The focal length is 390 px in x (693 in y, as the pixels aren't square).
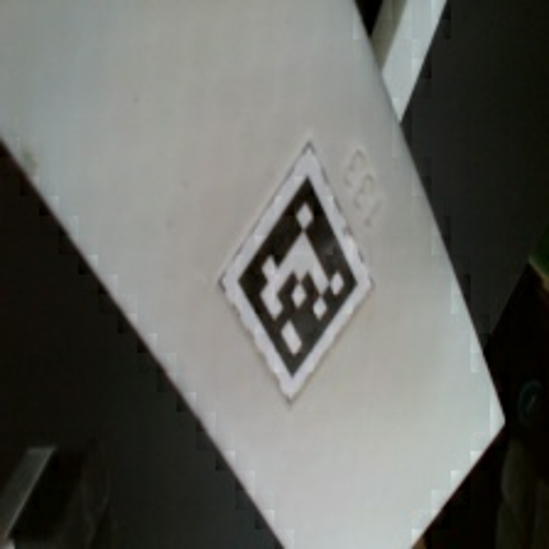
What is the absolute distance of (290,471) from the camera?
97 mm

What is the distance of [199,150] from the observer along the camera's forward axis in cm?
7.4

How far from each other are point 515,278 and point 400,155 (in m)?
0.282

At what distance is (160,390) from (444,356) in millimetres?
231

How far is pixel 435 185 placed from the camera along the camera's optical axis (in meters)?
0.275

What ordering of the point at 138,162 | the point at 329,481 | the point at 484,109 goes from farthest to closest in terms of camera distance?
the point at 484,109 → the point at 329,481 → the point at 138,162

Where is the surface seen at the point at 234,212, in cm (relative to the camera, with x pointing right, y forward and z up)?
(-0.9, 7.8, 0.7)

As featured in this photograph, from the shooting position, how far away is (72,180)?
0.071m

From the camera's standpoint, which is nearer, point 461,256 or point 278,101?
point 278,101

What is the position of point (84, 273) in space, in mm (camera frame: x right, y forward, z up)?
(-127, 255, -1)

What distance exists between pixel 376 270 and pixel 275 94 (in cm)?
3.2

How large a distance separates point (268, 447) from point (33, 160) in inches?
2.33

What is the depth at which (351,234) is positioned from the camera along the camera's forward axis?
84mm

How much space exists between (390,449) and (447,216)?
211mm

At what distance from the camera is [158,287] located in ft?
0.258

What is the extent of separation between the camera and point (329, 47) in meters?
0.074

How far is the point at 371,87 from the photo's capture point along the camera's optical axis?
7.7cm

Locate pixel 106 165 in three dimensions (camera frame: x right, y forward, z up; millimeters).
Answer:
(-31, 71, 11)

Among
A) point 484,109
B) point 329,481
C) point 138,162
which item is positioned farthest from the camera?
point 484,109

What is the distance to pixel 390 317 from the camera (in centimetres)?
9.1

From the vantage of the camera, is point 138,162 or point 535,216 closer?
point 138,162

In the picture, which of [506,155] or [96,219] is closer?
[96,219]

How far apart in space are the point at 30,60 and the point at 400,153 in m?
0.069
